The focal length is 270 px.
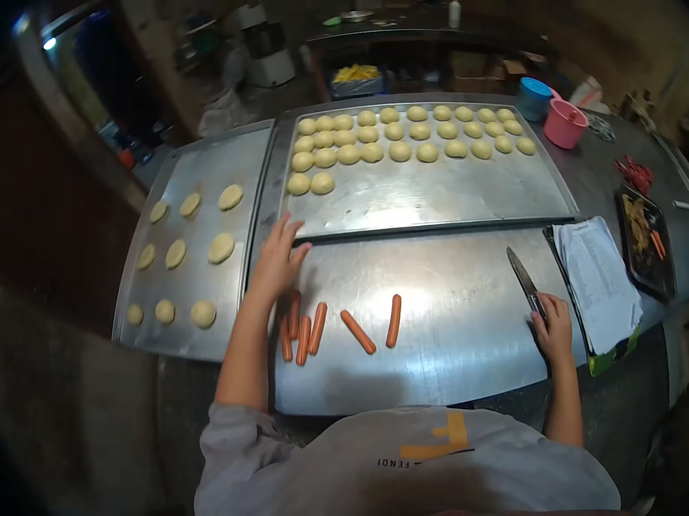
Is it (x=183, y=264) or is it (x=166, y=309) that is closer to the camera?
(x=166, y=309)

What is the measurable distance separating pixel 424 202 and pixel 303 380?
1.421 feet

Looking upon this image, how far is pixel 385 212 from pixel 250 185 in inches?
13.83

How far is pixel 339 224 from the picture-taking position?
0.56 metres

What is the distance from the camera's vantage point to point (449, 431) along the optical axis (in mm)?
227

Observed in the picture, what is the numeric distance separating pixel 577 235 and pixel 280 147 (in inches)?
33.68

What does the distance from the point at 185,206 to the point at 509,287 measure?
83.7 centimetres

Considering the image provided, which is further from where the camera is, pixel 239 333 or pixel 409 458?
pixel 239 333

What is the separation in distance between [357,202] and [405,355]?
0.34 meters

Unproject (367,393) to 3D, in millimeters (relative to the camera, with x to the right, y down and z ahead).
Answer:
(36, 229, 404)

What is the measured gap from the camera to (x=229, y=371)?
33.1cm

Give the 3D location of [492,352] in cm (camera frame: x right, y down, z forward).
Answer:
(25.7, 16.9, 39.2)

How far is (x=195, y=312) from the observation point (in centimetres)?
47.4

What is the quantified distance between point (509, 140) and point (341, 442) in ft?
2.53

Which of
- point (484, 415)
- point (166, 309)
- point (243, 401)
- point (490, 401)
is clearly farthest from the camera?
point (490, 401)

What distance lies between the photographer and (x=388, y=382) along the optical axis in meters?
0.41

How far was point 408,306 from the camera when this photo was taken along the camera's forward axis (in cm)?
45.7

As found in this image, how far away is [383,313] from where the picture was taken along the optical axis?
456mm

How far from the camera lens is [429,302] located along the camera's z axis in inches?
17.87

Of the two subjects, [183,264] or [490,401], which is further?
[490,401]

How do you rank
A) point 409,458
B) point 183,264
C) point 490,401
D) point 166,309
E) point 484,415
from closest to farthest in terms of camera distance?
point 409,458 < point 484,415 < point 166,309 < point 183,264 < point 490,401

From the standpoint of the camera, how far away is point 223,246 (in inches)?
21.99

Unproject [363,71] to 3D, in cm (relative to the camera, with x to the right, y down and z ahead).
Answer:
(11.3, -129.1, 150.5)
